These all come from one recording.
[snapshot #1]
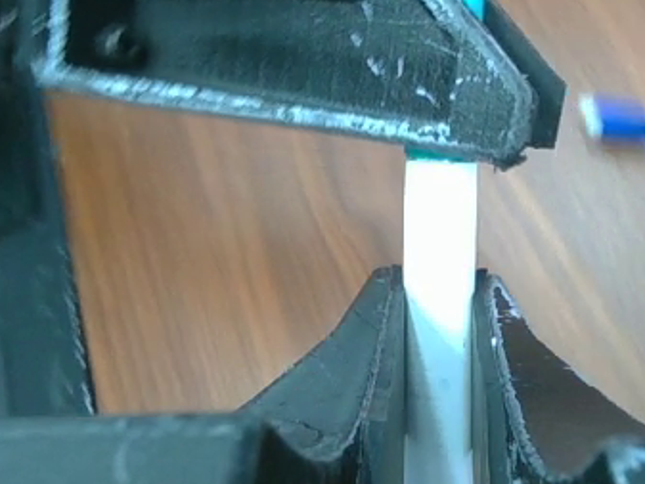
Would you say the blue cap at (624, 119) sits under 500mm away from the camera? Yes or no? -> Yes.
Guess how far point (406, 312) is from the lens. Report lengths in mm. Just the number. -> 126
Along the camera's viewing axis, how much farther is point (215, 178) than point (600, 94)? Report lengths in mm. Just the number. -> 66
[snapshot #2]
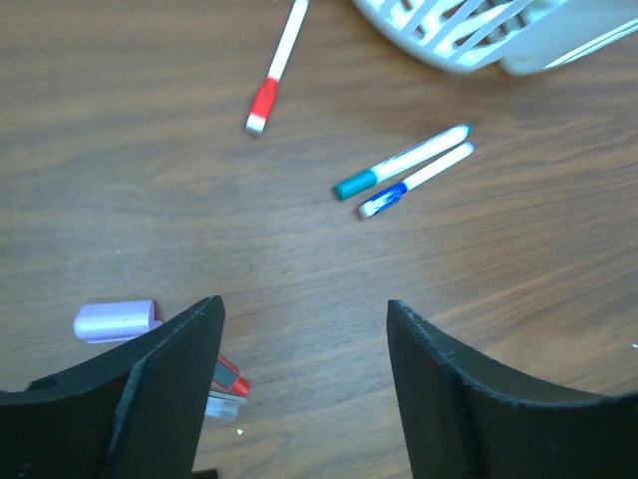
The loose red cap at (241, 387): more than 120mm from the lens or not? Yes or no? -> Yes.
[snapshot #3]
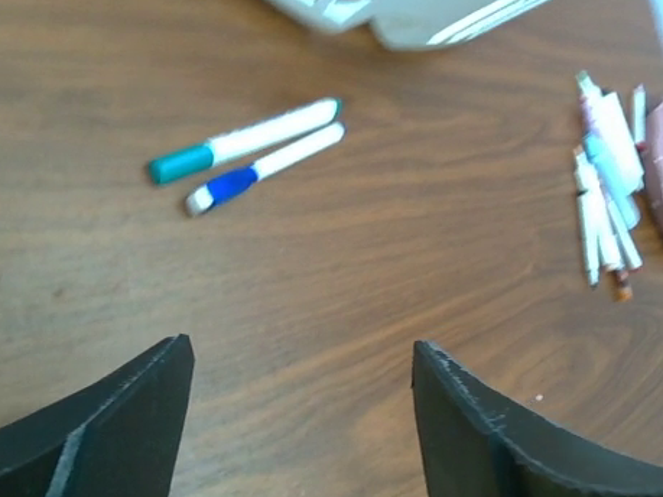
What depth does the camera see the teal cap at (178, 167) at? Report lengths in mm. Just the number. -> 261
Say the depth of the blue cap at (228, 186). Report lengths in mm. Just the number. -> 273
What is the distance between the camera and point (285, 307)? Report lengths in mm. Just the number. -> 292
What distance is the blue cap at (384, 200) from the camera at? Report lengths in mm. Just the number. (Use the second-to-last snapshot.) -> 278
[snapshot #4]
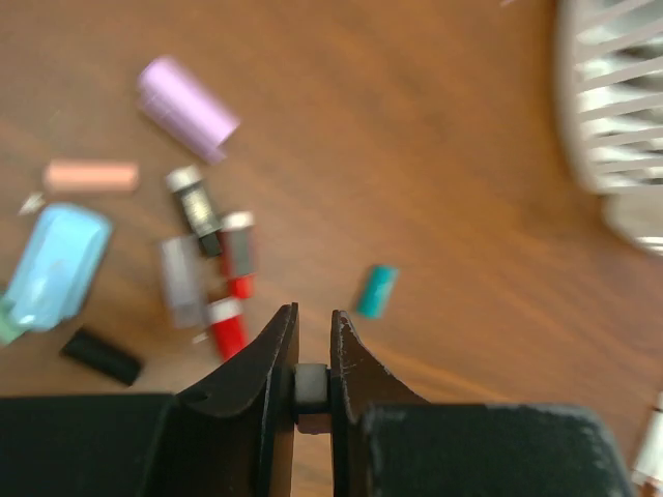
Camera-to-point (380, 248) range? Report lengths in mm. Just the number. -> 237
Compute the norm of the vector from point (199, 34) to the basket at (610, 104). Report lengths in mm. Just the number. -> 271
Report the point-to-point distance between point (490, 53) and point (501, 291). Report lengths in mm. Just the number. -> 167
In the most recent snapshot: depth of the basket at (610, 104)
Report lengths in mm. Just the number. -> 278
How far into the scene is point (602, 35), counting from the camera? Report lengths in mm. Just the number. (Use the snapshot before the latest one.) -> 597
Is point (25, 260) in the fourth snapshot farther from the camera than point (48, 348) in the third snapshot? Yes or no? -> No.
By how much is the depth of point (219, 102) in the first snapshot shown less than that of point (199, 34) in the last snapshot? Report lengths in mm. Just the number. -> 55
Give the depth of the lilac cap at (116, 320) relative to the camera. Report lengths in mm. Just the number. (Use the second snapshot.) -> 218
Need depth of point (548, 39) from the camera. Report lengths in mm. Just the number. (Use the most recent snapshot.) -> 306
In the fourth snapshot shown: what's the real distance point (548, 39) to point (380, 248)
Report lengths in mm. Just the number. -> 222
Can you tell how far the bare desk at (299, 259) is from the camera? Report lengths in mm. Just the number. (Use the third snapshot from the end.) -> 271
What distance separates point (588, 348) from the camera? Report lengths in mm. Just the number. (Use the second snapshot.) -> 334
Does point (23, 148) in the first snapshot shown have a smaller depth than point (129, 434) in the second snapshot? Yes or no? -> No.
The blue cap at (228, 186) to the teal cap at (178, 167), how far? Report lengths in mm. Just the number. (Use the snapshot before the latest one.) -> 25
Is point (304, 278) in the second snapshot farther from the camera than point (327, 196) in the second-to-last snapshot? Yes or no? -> No.
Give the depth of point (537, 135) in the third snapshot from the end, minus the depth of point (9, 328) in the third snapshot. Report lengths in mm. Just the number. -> 123
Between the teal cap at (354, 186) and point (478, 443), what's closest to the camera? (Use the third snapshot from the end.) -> point (478, 443)
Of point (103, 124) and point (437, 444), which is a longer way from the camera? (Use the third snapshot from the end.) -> point (103, 124)
